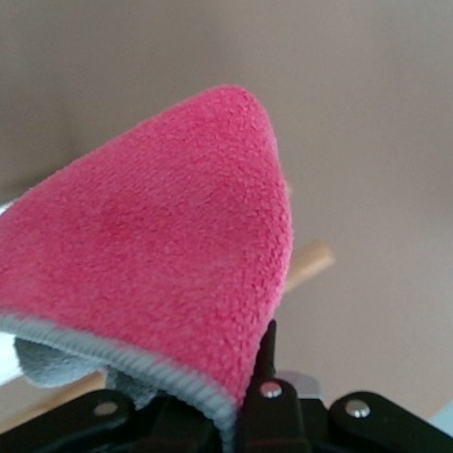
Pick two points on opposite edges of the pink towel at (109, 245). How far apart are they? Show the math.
Real size ≈ 8.9 cm
Edges: (57, 383), (160, 115)
Size in pixels = √((160 - 57)² + (383 - 115)²) = 287 px
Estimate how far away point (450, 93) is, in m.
0.530
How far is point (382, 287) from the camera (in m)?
0.507
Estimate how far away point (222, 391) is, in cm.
11.1
